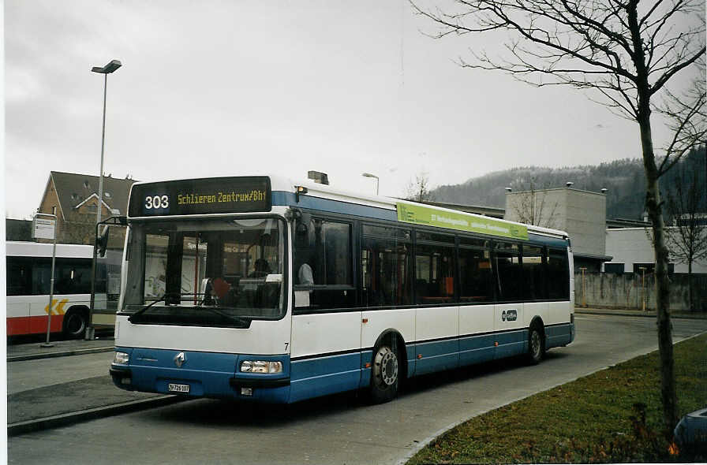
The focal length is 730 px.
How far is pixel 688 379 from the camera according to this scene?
8.61m

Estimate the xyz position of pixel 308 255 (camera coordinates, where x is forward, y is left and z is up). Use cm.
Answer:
(888, 55, -28)

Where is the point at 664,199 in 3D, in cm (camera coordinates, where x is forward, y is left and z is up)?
(819, -348, 37)

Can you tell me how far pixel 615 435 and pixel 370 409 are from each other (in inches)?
139

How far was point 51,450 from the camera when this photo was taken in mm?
7453

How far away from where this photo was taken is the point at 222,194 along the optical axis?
871 centimetres

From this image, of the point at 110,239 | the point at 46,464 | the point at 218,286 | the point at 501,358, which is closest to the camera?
the point at 46,464

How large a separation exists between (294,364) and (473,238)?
559 centimetres

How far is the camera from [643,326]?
80.1 ft

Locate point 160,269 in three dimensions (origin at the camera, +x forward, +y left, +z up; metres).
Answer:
(8.84, 2.33, -0.45)

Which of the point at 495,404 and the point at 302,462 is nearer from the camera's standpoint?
the point at 302,462

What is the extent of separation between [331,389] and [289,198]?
2472mm

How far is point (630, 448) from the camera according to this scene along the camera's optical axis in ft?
21.9

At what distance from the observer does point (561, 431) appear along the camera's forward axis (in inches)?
302

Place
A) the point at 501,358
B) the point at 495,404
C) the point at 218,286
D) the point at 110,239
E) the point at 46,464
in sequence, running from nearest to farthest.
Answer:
the point at 46,464 < the point at 218,286 < the point at 495,404 < the point at 501,358 < the point at 110,239

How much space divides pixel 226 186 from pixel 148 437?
2974mm

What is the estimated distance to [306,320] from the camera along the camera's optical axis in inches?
344

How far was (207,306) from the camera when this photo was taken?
847 centimetres

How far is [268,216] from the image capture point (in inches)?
338

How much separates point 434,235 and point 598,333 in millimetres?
13660

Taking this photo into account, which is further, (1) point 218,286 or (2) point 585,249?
(2) point 585,249

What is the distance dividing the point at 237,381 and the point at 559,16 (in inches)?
213
